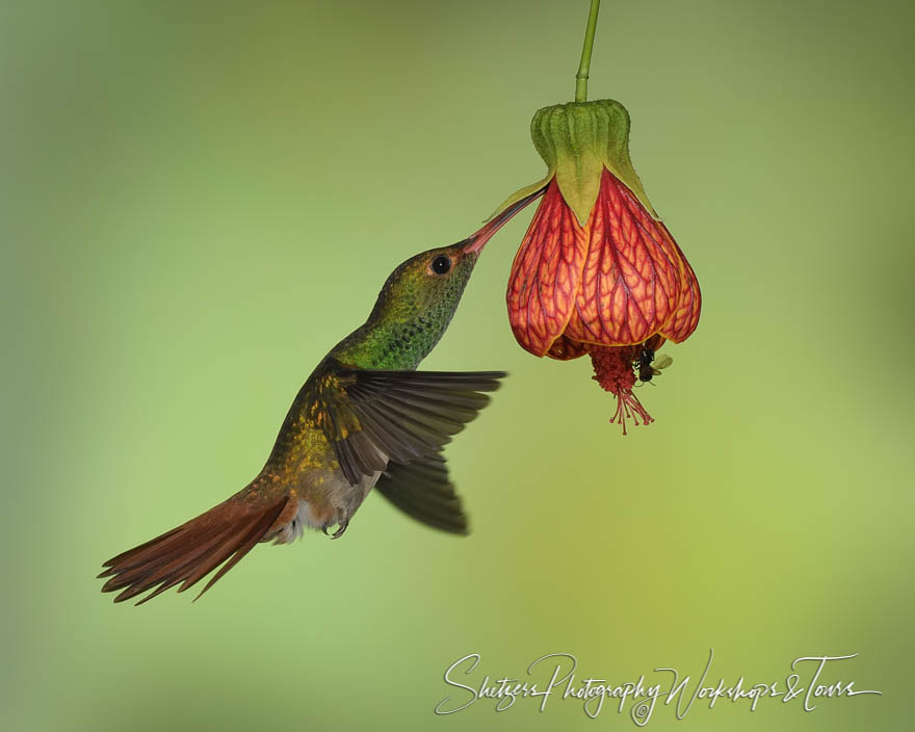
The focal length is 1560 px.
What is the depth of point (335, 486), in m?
0.301
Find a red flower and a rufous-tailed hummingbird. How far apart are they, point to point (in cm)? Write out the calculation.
Red flower: pixel (597, 259), depth ≈ 25.2 cm
Rufous-tailed hummingbird: pixel (345, 435), depth ≈ 28.0 cm
Offset across the image ≈ 5.2 cm
Depth offset = 28.0 − 25.2 = 2.8 cm
Total distance = √(offset across the image² + depth offset²) = √(5.2² + 2.8²) = 5.9 cm
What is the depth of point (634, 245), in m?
0.252
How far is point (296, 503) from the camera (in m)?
0.302
